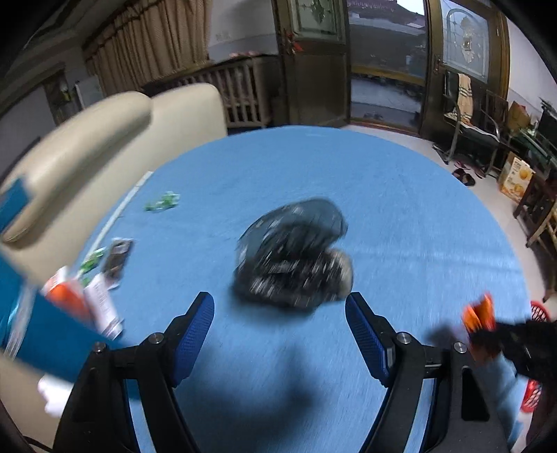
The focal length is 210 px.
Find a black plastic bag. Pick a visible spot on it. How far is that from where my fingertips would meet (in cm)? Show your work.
Where the fingertips would meet: pixel (277, 295), depth: about 13.1 cm
Black plastic bag: pixel (287, 263), depth: about 18.0 cm
Ahead = object depth - fingertip depth = 18.0 - 13.1 = 4.9 cm
Right of the fingertips: about 0.8 cm
Down from the fingertips: about -1.5 cm
Total distance = sqrt(ahead^2 + right^2 + down^2) = sqrt(4.9^2 + 0.8^2 + (-1.5)^2) = 5.2 cm
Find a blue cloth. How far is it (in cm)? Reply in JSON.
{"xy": [277, 381], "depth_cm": 17.2}
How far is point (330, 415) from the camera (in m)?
0.142
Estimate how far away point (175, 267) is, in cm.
27.1
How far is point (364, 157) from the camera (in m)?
0.418
